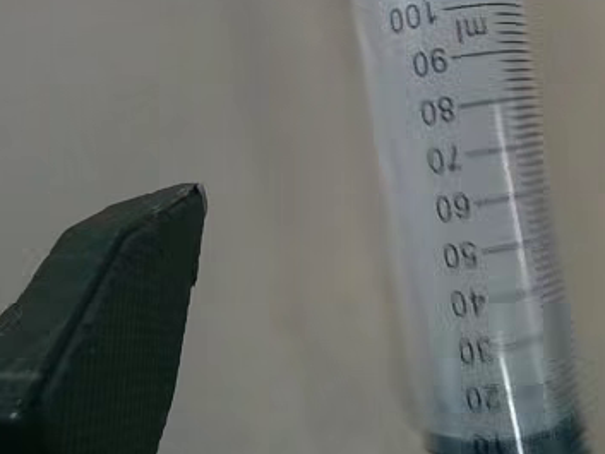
- Quick one: depth of the surface at (472, 280), in millimetres?
- 138 mm
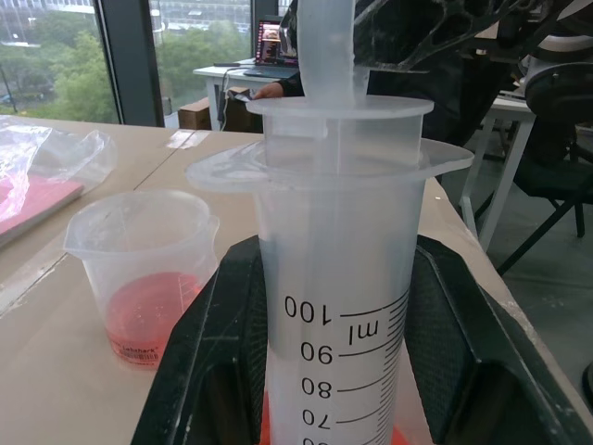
- Quick one: depth of the surface at (462, 22), in millimetres?
- 66 mm
